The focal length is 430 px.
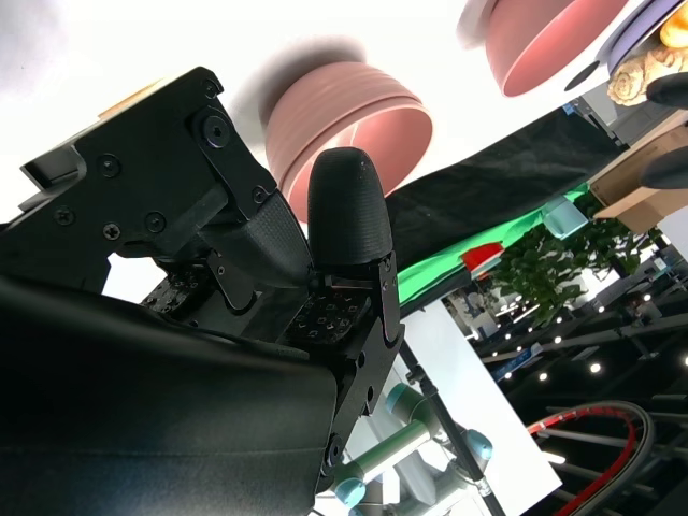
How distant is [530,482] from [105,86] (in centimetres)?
233.3

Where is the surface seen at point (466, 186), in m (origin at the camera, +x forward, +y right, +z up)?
(0.952, 0.268, 0.166)

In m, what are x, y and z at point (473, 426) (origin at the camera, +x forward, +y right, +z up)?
(1.993, 0.599, -0.784)

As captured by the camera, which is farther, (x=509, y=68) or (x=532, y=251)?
(x=532, y=251)

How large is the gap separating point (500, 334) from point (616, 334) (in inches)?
54.35

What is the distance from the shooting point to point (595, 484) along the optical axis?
150.46 inches

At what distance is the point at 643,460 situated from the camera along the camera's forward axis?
3719 mm

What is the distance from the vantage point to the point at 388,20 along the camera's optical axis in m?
0.289

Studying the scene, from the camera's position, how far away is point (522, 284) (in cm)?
374.4

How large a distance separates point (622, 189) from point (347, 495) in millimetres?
1677

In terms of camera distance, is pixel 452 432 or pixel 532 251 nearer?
pixel 452 432

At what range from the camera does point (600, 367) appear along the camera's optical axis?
17.094 ft

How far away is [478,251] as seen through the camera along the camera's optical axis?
3.257 ft

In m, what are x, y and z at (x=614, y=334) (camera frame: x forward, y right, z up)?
(5.084, 3.241, -0.902)

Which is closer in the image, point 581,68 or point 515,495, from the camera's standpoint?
point 581,68

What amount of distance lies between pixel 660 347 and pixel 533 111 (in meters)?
5.499

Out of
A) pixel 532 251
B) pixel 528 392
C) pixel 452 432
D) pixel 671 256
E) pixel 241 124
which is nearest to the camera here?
pixel 241 124

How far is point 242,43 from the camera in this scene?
23.5cm

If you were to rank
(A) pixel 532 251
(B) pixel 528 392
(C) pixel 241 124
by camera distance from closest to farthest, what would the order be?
(C) pixel 241 124, (A) pixel 532 251, (B) pixel 528 392

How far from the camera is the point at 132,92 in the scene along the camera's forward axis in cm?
22.1

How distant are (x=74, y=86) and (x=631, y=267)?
4332 mm

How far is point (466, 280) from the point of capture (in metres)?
1.330

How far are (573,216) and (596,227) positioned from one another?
2.996 metres
